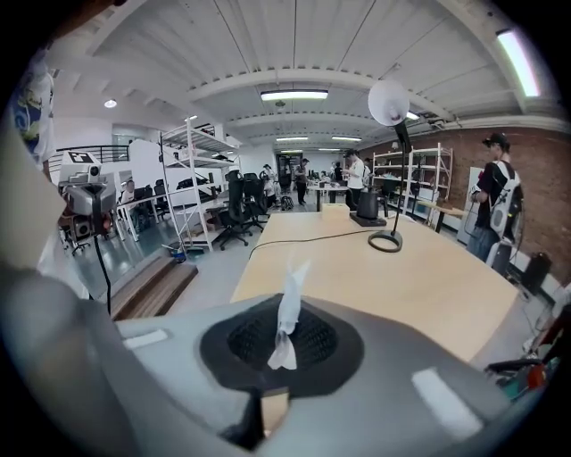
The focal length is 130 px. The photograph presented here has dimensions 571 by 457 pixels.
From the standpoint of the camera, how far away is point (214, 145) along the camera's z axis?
7.838 ft

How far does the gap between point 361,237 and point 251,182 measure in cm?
236.7

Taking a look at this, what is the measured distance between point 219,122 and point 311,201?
371.7 centimetres

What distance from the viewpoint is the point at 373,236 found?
0.546 m

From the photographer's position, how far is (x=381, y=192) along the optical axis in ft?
12.714

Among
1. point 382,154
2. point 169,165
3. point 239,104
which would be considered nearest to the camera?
point 169,165

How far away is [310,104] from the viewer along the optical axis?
2.657 metres

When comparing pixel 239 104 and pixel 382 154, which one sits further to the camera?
pixel 382 154

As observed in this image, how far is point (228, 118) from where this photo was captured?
298.9 cm

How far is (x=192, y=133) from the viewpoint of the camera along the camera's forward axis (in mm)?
1469

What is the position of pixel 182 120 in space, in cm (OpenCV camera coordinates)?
(-307.1, -311.0, 273.6)

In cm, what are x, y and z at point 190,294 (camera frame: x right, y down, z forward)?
(-100.3, 71.3, 113.6)

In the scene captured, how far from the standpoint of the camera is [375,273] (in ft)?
1.153

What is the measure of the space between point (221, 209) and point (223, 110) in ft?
8.699

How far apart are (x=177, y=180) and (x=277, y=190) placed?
3.476 m

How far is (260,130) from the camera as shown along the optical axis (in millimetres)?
4072

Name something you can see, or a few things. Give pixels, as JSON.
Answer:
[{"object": "tissue", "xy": [287, 313]}]

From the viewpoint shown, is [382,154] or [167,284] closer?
[167,284]
